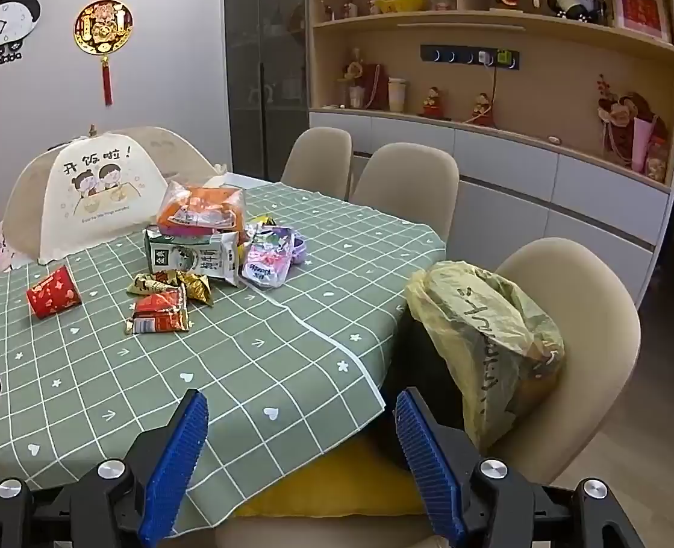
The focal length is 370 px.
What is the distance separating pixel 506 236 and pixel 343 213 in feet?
2.458

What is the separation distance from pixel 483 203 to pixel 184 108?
1.913 m

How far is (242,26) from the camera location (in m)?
1.934

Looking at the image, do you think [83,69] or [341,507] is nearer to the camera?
[341,507]

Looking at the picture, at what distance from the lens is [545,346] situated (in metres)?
0.383

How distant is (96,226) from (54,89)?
1621mm

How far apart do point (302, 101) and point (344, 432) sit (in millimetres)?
1838

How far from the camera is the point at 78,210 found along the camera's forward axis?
0.687 meters

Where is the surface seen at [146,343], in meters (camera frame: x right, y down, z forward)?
(-0.243, 0.086, 0.426)

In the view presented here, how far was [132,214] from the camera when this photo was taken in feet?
2.467

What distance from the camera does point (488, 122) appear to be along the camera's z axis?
1.397m

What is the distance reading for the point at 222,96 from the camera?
226.5 cm

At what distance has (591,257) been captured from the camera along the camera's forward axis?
17.85 inches

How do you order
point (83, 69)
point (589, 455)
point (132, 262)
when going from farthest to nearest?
point (83, 69) → point (589, 455) → point (132, 262)

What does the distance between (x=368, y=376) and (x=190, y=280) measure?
28.9 cm

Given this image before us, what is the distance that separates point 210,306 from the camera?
508mm

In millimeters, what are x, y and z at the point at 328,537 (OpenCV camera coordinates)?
(-4, 417, 487)

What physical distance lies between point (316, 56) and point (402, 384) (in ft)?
5.732

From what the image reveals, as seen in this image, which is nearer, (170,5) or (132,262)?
(132,262)

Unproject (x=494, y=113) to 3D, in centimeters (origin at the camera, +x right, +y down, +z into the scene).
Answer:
(68.9, -69.8, 140.7)

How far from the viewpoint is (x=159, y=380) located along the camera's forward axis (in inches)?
14.53

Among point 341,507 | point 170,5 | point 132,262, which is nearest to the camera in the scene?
point 341,507

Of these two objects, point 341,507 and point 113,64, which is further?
point 113,64
